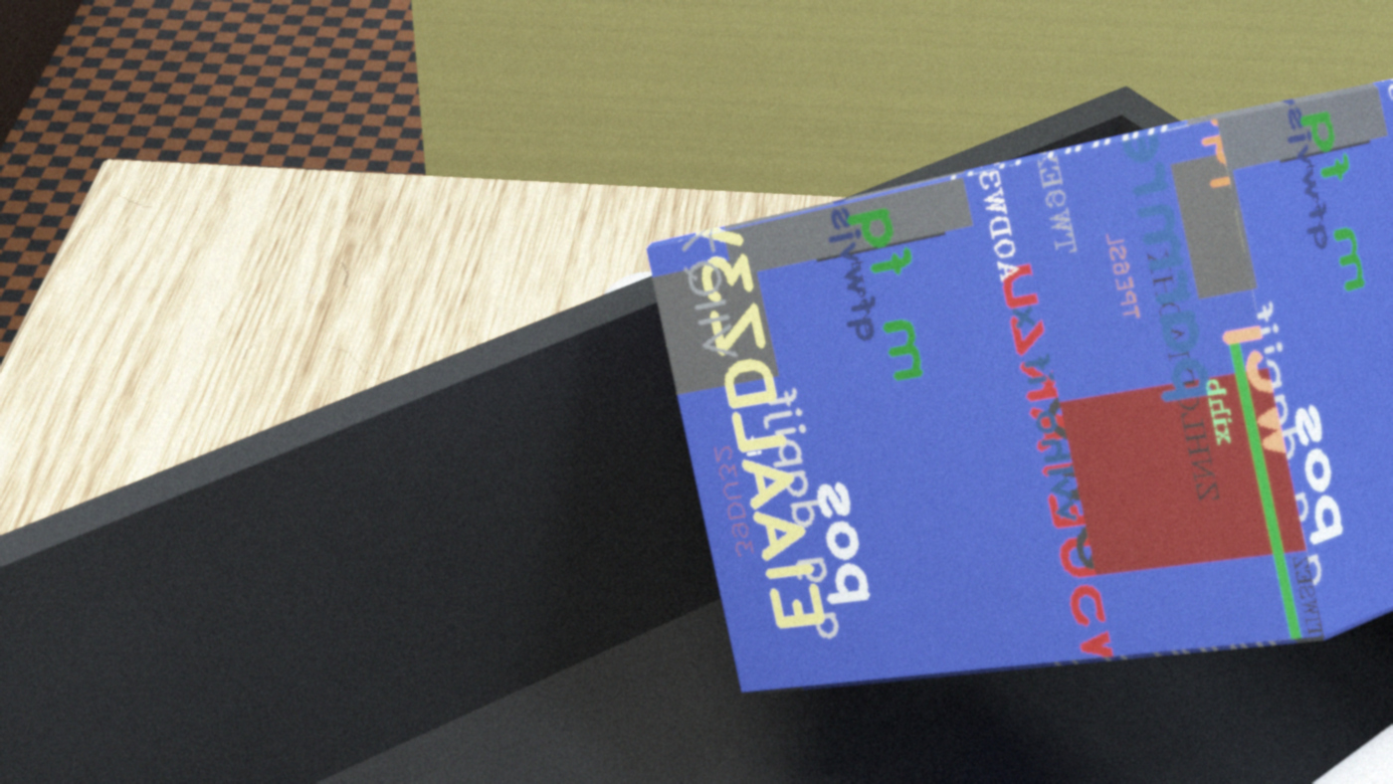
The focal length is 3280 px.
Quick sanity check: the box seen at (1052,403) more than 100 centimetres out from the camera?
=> no
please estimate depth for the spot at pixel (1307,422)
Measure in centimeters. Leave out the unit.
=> 46.7
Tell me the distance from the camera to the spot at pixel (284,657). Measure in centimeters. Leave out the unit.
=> 55.3
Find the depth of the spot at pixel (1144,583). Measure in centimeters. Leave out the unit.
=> 48.2
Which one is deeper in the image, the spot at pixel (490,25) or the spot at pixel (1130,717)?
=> spot at pixel (490,25)
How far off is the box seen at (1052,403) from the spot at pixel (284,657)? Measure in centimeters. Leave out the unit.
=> 14.5
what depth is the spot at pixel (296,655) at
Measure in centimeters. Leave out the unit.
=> 55.5
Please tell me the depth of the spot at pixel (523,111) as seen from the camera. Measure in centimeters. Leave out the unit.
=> 114.0
